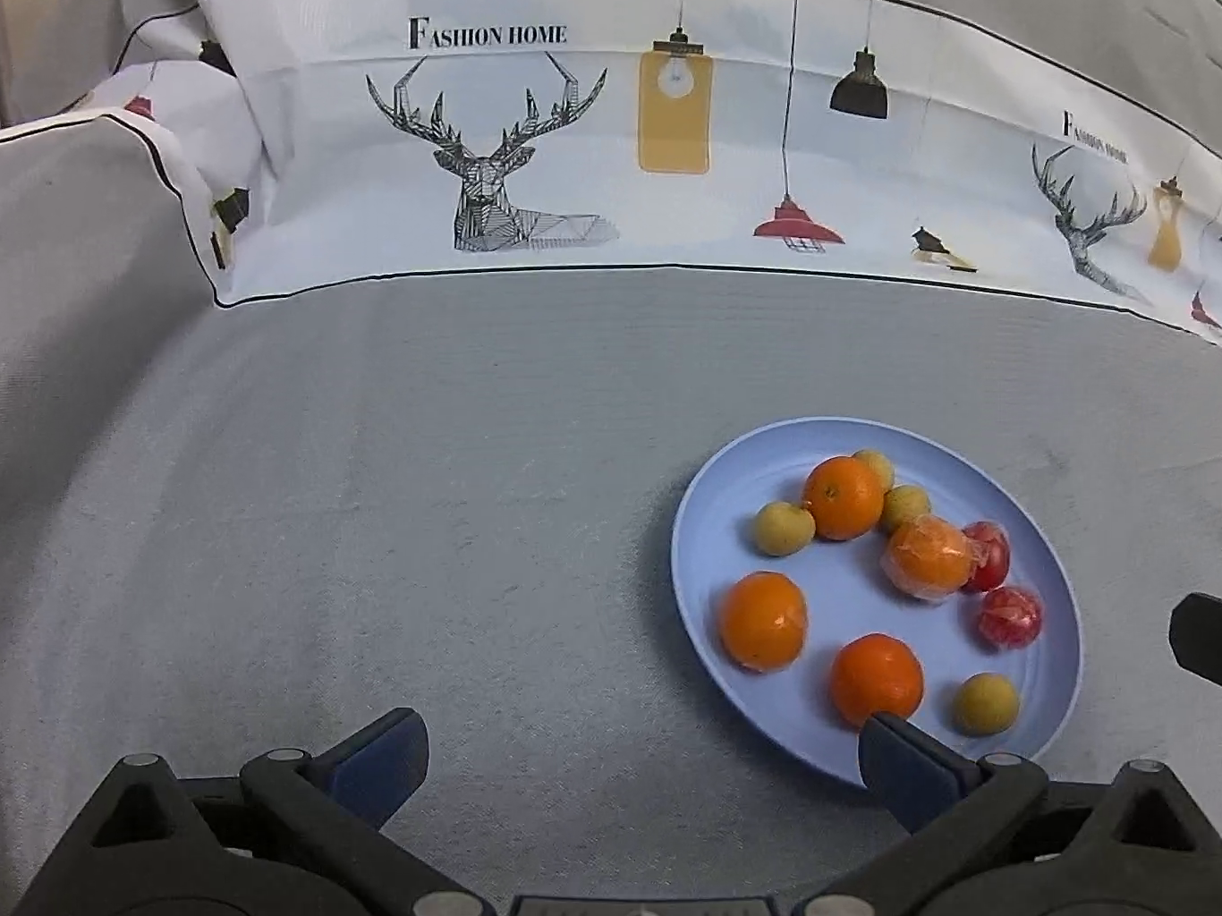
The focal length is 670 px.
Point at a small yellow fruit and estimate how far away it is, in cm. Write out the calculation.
Location: (784, 529)
Opposite edges: (753, 528), (815, 528)
Size in pixels = 815 - 753 = 62 px
True size ≈ 2.8 cm
Depth = focal length × true size / size in pixels = 670 × 2.8 / 62 = 30.3 cm
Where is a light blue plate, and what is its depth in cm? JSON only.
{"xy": [853, 601], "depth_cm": 29.2}
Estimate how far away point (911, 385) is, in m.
0.397
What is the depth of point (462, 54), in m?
0.403
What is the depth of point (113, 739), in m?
0.208
